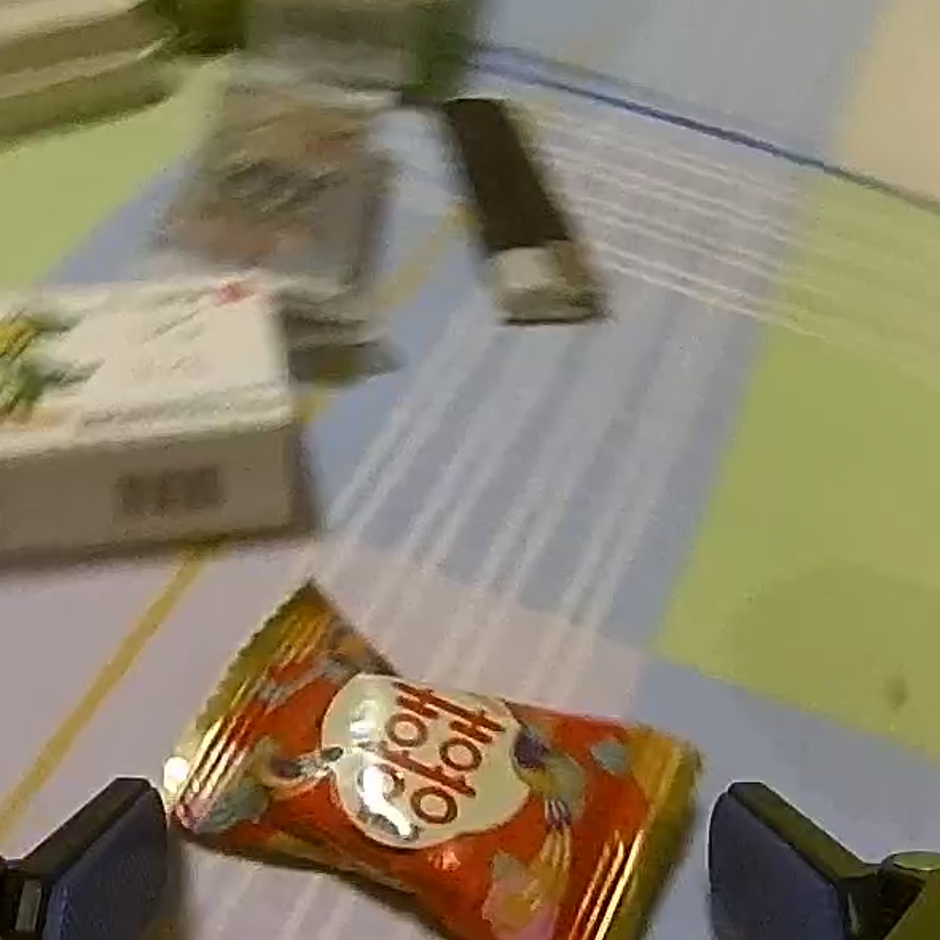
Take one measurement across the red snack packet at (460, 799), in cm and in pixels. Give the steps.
Actual size ≈ 6.8 cm
Endpoints: (218, 685), (655, 891)
Size in pixels = √((655 − 218)² + (891 − 685)²) = 483 px
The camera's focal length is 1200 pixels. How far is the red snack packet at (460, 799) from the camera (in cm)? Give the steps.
Depth = focal length × actual size / size in pixels = 1200 × 6.8 / 483 = 16.9 cm
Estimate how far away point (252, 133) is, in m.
0.248
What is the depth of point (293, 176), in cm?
23.8
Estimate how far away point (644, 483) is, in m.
0.220
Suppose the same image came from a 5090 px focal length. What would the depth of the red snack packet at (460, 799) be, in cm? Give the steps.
Depth = focal length × actual size / size in pixels = 5090 × 6.8 / 483 = 71.7 cm
